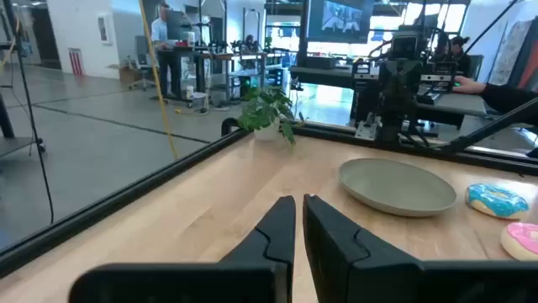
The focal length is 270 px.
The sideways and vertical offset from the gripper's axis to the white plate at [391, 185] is 21 cm to the right and 17 cm down.
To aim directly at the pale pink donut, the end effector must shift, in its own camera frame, down.
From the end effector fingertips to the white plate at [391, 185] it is 45 cm.
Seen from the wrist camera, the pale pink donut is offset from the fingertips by 31 cm to the right.
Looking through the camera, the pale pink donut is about 34 cm away.
